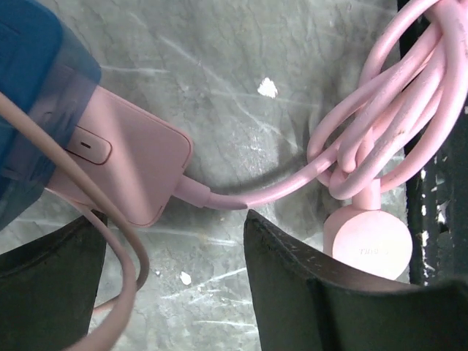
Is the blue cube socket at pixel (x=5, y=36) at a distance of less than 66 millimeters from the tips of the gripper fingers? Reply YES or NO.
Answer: NO.
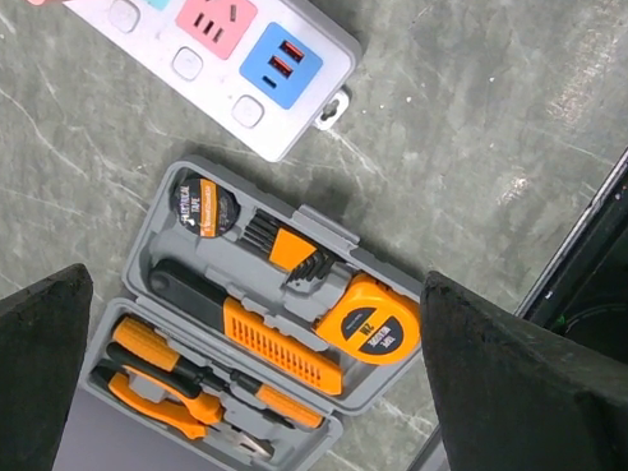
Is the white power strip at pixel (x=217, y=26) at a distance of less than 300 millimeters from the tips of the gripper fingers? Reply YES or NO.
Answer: YES.
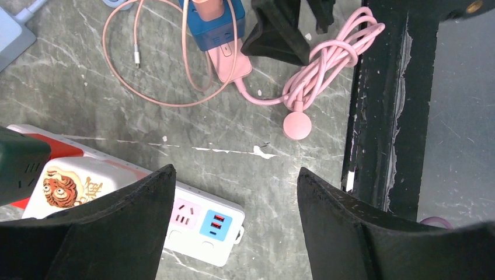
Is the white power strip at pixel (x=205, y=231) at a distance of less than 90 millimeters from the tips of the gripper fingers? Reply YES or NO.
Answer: NO.
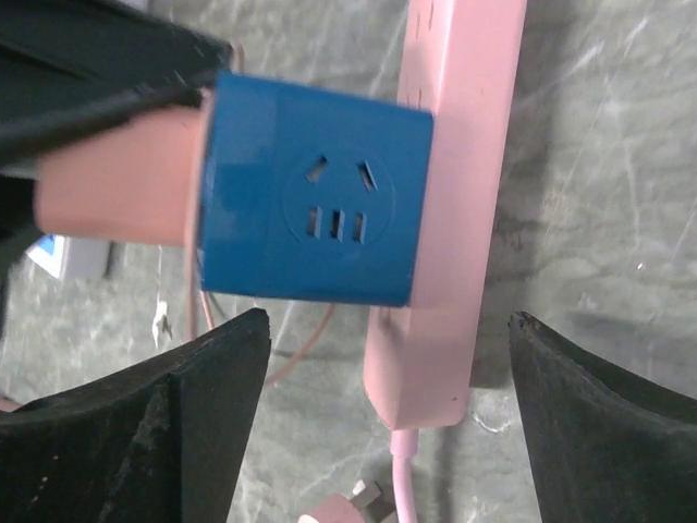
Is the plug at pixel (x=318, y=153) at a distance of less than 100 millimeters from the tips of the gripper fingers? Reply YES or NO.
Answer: YES.
